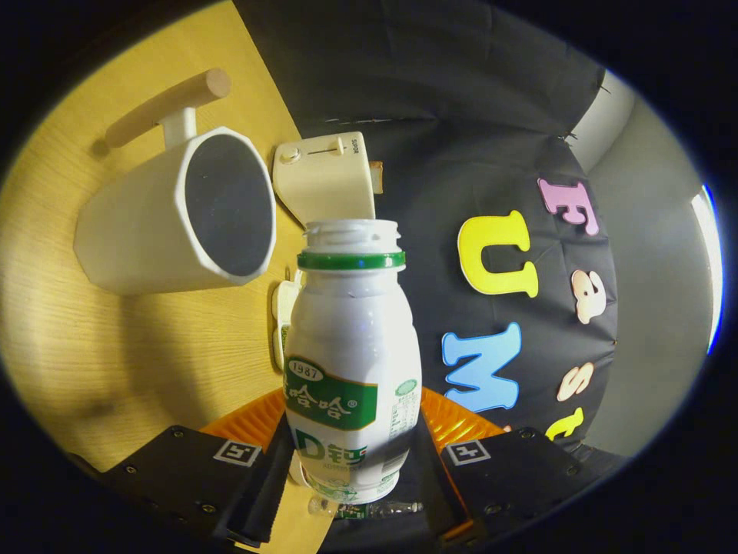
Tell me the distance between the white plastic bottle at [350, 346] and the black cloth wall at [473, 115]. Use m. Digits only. 1.345
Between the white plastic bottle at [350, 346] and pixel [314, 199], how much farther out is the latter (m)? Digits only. 0.306
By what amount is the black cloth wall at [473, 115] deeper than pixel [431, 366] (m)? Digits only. 0.180
